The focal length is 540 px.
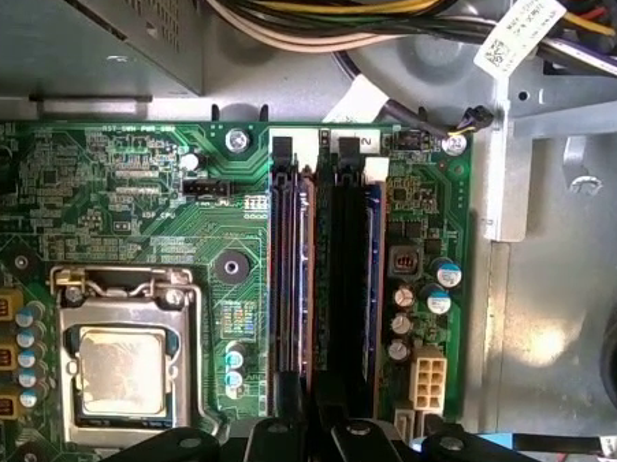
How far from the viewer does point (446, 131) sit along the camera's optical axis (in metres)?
0.181

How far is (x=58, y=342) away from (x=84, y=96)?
8.7cm

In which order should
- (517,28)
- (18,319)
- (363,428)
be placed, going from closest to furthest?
1. (363,428)
2. (517,28)
3. (18,319)

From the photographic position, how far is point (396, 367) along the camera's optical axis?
185mm

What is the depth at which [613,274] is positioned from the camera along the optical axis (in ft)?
0.691

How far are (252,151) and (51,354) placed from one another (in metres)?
0.102

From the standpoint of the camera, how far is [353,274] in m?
0.165

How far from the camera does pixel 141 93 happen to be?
0.178 metres

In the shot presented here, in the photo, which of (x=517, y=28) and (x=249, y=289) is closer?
(x=517, y=28)

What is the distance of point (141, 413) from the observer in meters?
0.189

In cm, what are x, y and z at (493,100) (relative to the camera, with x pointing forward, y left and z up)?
(19.2, -6.4, 4.5)

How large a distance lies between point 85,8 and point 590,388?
0.220m

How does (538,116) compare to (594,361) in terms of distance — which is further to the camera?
(594,361)

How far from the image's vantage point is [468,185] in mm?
188

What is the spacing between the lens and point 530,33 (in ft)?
0.507

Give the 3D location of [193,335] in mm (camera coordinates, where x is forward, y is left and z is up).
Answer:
(187, 40, -37)

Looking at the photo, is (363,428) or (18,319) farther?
(18,319)

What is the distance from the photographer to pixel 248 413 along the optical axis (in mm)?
195

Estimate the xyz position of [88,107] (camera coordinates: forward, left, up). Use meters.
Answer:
(0.182, 0.077, 0.043)

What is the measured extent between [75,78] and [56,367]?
0.104 meters

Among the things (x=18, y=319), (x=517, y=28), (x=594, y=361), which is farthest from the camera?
(x=594, y=361)

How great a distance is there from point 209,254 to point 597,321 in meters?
0.148

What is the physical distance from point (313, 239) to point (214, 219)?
4.3 cm
